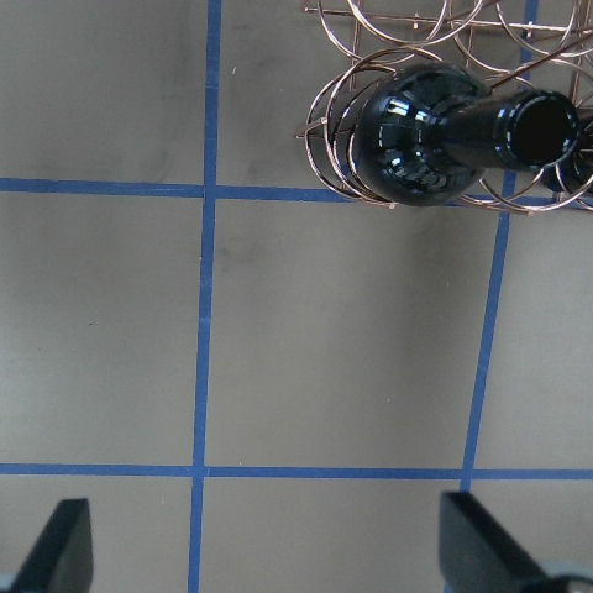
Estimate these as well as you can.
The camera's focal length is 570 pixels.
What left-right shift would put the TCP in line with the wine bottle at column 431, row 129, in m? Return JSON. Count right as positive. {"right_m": 0.084}
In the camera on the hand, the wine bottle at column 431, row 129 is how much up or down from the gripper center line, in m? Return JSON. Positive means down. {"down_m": -0.125}
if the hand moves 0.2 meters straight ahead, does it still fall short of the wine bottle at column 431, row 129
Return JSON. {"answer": false}
